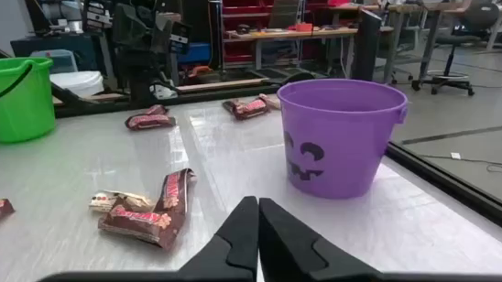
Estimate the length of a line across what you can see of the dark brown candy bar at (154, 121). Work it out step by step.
Actual size ≈ 9.3 cm
Opposite edges: (125, 124), (174, 119)
Size in the image = √((174 − 125)² + (124 − 119)²) = 49 px
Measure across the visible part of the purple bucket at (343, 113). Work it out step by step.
Actual size ≈ 11.4 cm
Opposite edges: (284, 139), (388, 139)
Size in the image = 388 − 284 = 104 px
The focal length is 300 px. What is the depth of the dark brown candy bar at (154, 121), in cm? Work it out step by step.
Depth = focal length × actual size / size in the image = 300 × 9.3 / 49 = 56.9 cm
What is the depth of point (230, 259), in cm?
6.2
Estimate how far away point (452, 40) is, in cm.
342.1
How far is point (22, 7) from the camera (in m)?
2.364
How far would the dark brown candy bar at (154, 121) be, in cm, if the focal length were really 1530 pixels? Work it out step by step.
Depth = focal length × actual size / size in the image = 1530 × 9.3 / 49 = 290.4 cm
